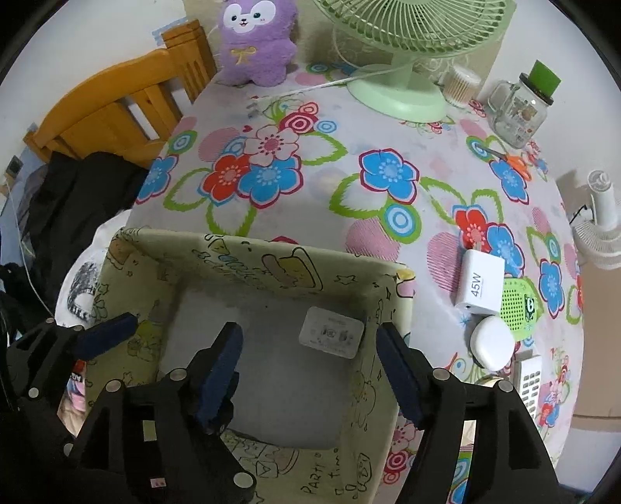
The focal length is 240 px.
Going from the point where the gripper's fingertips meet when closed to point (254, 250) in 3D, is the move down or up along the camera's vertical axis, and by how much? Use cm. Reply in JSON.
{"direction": "up", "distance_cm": 4.4}

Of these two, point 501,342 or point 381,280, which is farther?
point 501,342

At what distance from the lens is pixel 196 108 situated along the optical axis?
30.9 cm

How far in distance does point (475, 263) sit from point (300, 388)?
19.7 cm

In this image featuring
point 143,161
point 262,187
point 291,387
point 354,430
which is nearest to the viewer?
point 354,430

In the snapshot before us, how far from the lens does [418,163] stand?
0.840ft

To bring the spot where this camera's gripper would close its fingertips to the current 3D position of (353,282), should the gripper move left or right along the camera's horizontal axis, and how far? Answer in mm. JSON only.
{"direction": "right", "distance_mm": 25}

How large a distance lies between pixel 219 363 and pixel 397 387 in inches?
2.79

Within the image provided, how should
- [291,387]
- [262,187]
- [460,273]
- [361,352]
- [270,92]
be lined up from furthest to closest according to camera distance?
1. [270,92]
2. [262,187]
3. [460,273]
4. [291,387]
5. [361,352]

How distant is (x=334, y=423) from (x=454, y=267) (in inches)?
7.47

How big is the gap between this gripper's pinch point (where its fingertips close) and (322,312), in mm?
27

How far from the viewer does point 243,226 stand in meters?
0.235

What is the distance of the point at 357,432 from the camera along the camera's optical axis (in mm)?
117

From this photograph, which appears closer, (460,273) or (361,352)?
(361,352)

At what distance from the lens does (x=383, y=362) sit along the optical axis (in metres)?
0.099

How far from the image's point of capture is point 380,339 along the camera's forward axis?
105 millimetres

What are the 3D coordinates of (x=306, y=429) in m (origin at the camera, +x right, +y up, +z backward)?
(-0.002, -0.140, -0.169)

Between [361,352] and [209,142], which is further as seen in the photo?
[209,142]

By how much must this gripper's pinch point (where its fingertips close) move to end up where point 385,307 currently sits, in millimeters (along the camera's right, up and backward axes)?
(42, 13, 0)

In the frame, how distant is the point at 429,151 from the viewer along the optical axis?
0.263 metres

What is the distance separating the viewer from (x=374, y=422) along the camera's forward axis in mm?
102

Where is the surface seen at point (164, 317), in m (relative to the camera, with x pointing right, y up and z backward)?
(-0.132, -0.048, -0.188)

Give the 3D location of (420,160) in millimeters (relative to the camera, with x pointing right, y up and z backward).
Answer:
(141, 133, -258)

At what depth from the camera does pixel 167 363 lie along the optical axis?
0.606 ft

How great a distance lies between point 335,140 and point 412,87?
0.189 metres

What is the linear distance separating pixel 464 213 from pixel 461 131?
17.2cm

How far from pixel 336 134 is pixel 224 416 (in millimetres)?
309
